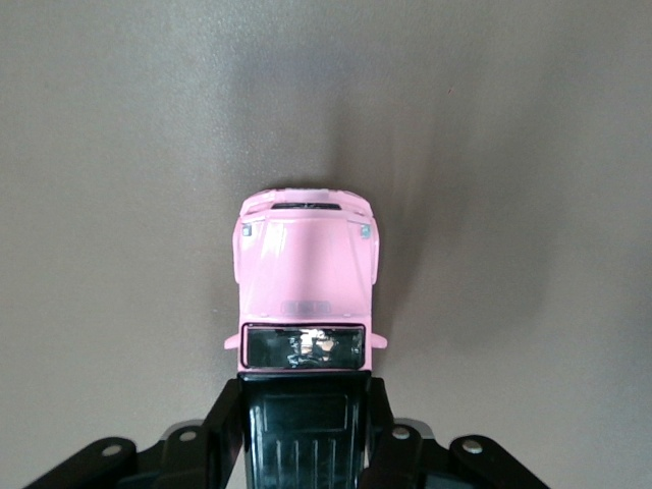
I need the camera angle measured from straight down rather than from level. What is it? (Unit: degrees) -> 20
